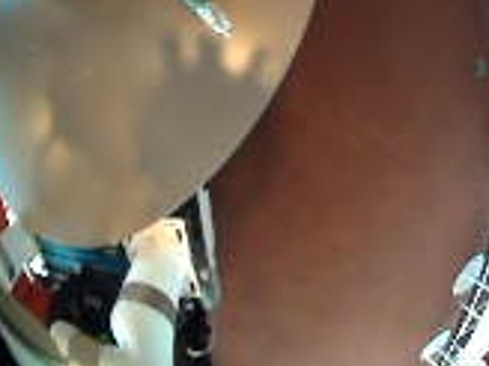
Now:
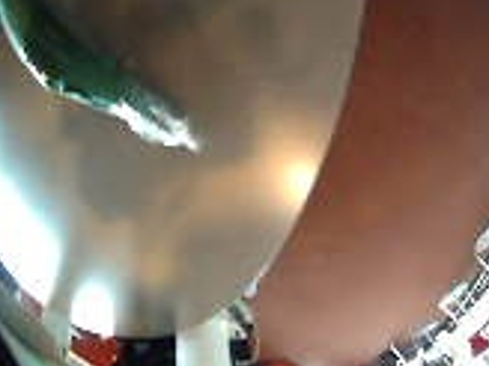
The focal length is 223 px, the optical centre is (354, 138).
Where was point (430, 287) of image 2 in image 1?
[410, 336]
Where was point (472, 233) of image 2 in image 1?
[449, 278]
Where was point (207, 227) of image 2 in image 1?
[214, 95]
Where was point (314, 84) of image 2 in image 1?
[289, 27]
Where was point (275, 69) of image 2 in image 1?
[273, 17]
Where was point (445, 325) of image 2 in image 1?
out of view
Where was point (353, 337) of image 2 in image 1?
out of view
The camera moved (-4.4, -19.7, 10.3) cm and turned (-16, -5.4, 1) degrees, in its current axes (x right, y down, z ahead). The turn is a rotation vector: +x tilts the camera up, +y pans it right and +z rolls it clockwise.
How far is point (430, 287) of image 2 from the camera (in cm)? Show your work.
In image 1: (410, 336)
Lens distortion: too large to triangulate
Depth by eye ≈ 225.0 cm
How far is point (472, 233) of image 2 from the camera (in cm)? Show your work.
In image 1: (449, 278)
Lens distortion: too large to triangulate
Depth by eye ≈ 207.0 cm
